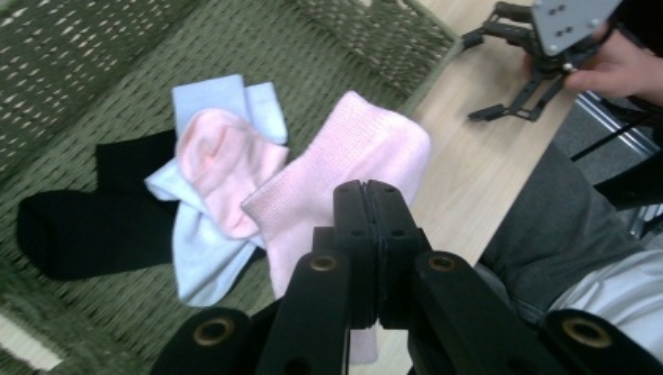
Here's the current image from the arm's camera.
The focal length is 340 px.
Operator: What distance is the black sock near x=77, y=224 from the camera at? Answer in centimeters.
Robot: 29.4
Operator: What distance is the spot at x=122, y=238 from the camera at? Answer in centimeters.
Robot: 30.1
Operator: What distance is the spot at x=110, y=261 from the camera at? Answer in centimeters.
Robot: 30.2
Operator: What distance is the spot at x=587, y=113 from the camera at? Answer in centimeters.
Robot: 125.4
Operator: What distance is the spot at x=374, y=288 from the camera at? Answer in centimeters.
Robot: 8.4
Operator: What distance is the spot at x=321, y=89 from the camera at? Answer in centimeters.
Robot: 37.3
